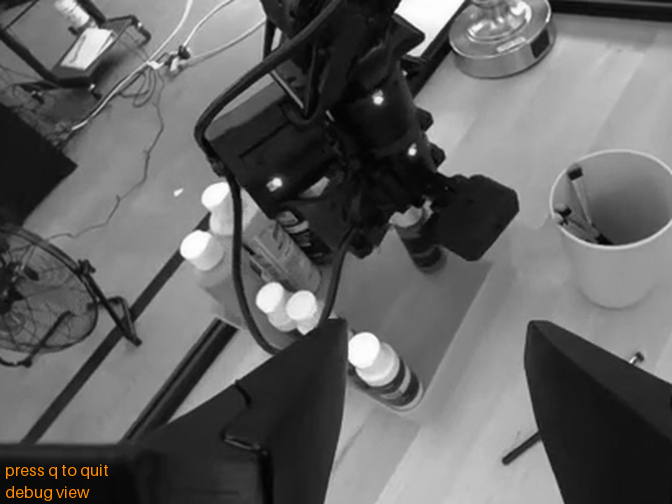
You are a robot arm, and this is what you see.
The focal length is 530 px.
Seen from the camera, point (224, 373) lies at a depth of 1.9 feet.
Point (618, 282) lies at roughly 1.3 feet from the camera.
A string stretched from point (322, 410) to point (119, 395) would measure 6.4 feet.
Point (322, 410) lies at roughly 0.3 feet from the camera.
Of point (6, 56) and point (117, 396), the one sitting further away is point (6, 56).
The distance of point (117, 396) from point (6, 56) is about 9.5 feet.
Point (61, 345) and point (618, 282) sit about 6.6 feet from each other.
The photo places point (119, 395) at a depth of 6.0 feet.
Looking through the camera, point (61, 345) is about 6.5 feet away.
